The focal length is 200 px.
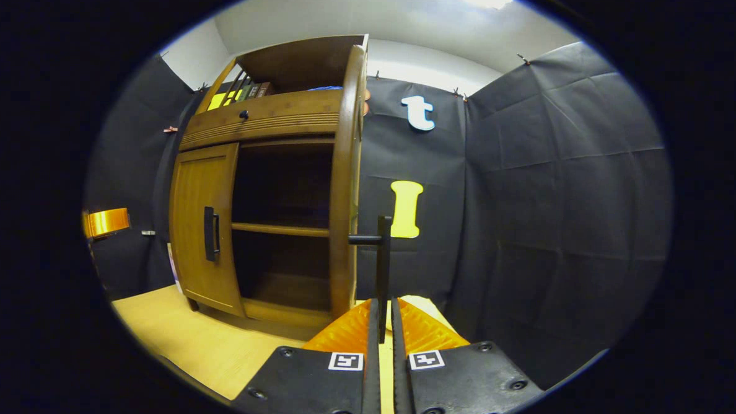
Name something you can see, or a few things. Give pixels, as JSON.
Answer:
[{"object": "pale table", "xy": [186, 342]}]

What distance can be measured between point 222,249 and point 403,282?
906 millimetres

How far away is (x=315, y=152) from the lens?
48.8 centimetres

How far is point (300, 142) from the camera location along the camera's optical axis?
0.41 meters

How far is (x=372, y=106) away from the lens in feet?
3.27

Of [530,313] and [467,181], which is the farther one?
[467,181]

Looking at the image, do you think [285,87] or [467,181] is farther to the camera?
[467,181]

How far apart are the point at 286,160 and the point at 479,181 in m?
0.91

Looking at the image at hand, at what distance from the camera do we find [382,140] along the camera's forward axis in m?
0.99

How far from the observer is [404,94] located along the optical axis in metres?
1.03

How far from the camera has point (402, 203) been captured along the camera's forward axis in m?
1.00

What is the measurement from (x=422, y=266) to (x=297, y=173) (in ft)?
2.70

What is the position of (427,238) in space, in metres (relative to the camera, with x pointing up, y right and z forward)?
(-0.189, 0.314, 1.014)

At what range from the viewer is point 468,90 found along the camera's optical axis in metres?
1.09

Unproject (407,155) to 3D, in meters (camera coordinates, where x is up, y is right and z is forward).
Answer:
(0.310, 0.208, 1.000)

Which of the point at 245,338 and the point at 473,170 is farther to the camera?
the point at 473,170

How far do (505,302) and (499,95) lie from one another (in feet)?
3.89

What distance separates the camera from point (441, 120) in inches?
40.65
